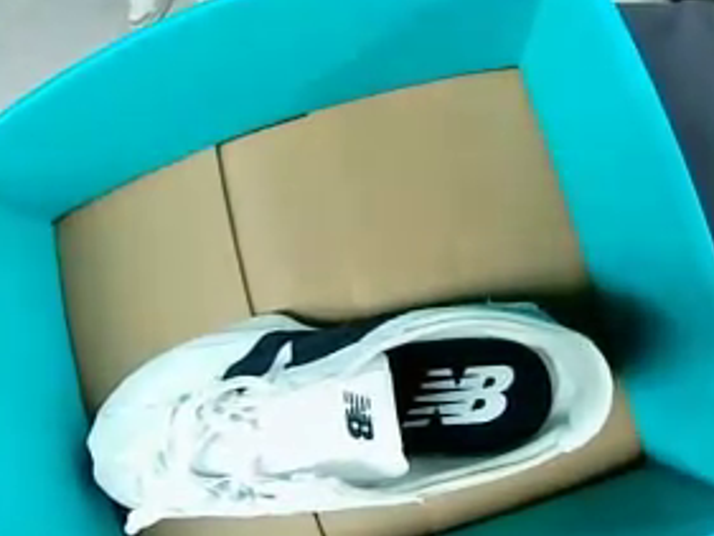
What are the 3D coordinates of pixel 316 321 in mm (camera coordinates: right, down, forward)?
(-25, 32, 326)

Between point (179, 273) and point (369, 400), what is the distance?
0.18 m

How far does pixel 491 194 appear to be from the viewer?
1.072ft

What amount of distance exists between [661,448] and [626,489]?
0.109ft

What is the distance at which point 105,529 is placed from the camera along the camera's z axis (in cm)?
30.0

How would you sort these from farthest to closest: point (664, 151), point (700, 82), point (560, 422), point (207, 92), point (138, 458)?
point (700, 82) → point (207, 92) → point (138, 458) → point (560, 422) → point (664, 151)

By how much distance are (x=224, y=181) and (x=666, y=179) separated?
0.27 metres

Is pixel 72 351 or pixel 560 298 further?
pixel 72 351

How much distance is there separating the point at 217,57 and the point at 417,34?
0.366 feet

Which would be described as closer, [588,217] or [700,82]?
[588,217]

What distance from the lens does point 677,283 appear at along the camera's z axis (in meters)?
0.21

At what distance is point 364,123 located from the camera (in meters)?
0.34

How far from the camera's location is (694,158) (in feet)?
1.06

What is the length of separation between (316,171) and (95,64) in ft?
0.53

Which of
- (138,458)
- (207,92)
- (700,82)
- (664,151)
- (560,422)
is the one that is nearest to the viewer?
(664,151)

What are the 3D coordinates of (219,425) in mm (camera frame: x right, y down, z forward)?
(-66, 69, 235)

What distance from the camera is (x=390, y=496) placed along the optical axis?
21.1 centimetres

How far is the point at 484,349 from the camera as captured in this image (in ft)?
0.88

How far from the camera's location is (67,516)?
26.9cm

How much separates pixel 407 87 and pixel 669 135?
0.19 meters

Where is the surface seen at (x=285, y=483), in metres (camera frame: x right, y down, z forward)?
(-0.035, 0.092, 0.220)

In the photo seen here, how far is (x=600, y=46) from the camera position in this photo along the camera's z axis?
0.716 ft

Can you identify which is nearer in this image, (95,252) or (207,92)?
(207,92)
